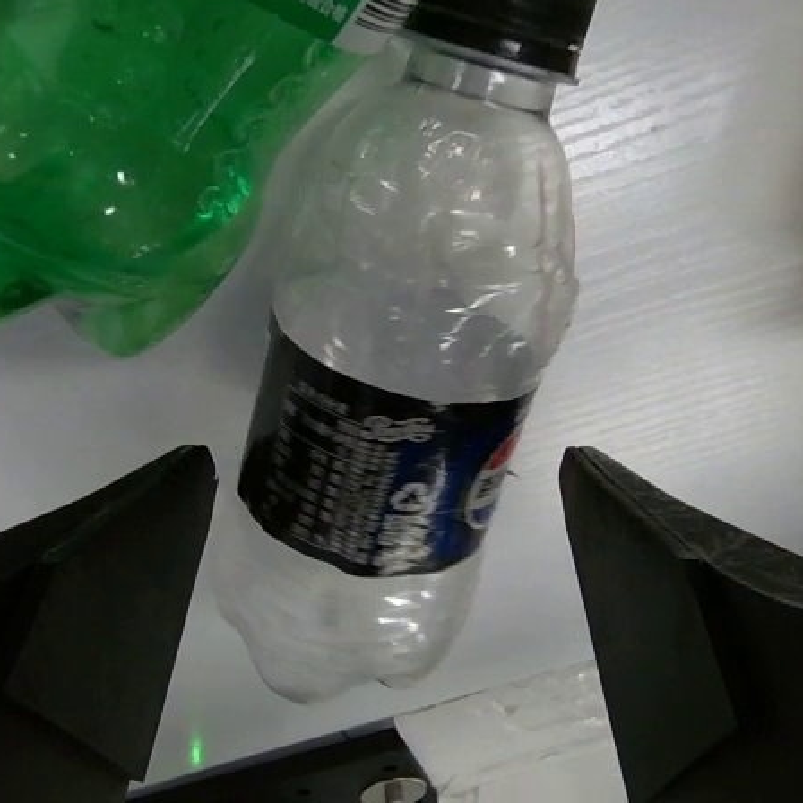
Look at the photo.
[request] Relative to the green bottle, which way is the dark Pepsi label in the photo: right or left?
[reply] right
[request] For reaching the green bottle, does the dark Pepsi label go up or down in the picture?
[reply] up
